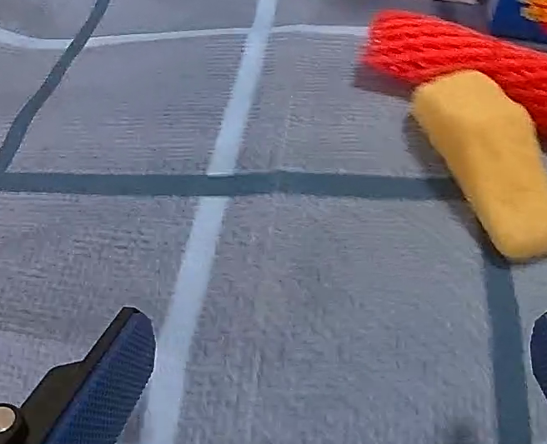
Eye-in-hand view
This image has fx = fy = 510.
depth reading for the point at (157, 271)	175 mm
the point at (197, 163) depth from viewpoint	205 mm
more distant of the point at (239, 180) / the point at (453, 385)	the point at (239, 180)
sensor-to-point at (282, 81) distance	233 mm
